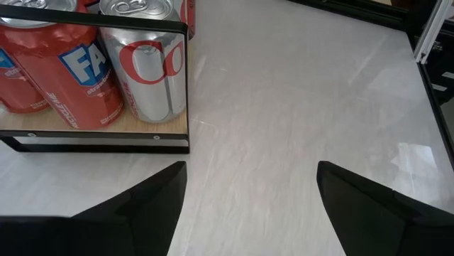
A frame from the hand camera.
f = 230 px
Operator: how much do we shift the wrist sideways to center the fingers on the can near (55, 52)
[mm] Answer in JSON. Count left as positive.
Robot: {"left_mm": 132}
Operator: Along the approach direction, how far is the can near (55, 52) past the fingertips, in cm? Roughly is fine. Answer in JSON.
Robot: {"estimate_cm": 7}
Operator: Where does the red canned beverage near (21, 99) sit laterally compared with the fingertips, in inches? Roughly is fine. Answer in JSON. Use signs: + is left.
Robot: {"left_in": 8}
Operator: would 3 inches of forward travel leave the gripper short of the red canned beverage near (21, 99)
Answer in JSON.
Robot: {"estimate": true}
